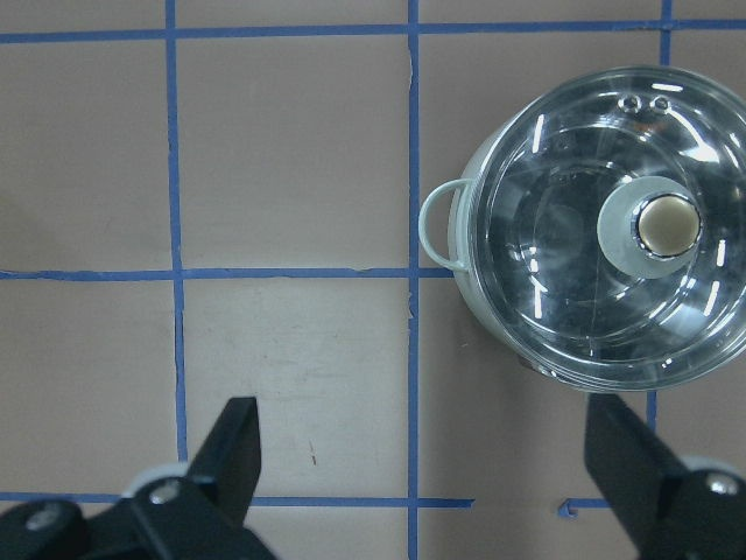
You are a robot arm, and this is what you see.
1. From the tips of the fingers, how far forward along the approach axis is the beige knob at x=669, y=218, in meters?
0.191 meters
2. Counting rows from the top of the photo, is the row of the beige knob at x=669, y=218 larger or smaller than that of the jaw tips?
smaller
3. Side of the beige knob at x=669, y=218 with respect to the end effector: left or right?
right
